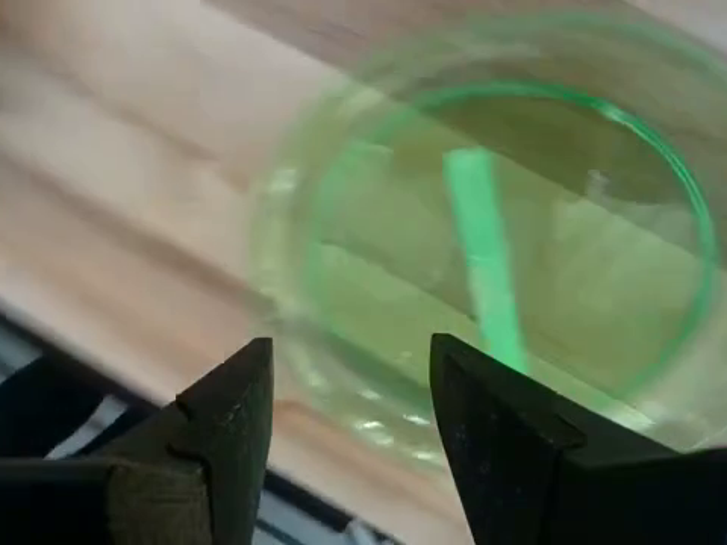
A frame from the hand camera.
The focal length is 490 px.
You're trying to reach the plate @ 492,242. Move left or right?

Relative to the end effector, the plate @ 492,242 falls on the right.

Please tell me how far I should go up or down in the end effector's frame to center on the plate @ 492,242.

Viewed through the wrist-mounted camera, the plate @ 492,242 is displaced vertically from the gripper's boresight by 1.0 centimetres up.

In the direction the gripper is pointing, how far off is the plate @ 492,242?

The approach-axis offset between the TCP and the plate @ 492,242 is 5.6 centimetres.

